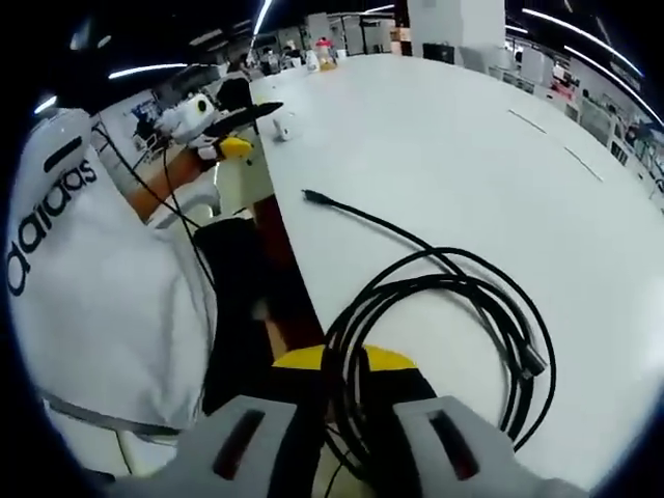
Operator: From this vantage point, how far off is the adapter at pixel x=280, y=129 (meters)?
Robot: approx. 0.293 meters
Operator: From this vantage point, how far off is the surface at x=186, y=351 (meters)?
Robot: approx. 0.216 meters
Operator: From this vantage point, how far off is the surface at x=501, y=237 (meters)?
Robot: approx. 0.160 meters
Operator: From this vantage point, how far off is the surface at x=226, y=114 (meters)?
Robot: approx. 0.296 meters
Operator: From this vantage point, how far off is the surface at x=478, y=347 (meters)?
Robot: approx. 0.116 meters
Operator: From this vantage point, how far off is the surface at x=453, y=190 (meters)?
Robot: approx. 0.199 meters
